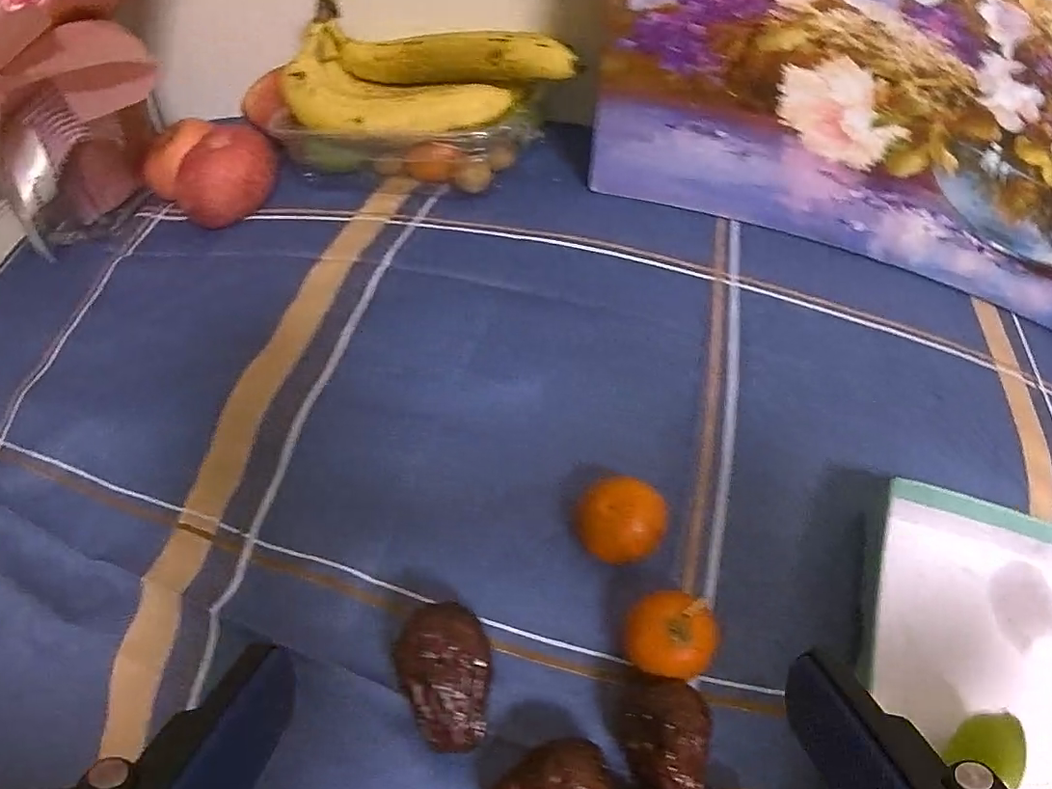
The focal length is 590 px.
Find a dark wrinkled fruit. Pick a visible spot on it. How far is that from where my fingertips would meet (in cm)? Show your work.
Where the fingertips would meet: at (532, 626), depth ≈ 13.1 cm
Dark wrinkled fruit: at (442, 654), depth ≈ 19.4 cm
Forward = object depth - fingertip depth = 19.4 - 13.1 = 6.3 cm
Right of the fingertips ≈ -3.1 cm
Down from the fingertips ≈ 2.7 cm
Distance = √(forward² + right² + down²) = √(6.3² + (-3.1)² + 2.7²) = 7.5 cm
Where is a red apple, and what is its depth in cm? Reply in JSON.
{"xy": [228, 171], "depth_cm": 31.9}
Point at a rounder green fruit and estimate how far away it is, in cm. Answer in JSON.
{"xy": [994, 741], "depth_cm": 16.0}
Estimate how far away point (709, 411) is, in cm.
27.0
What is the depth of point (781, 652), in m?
0.218
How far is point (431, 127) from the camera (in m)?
0.319
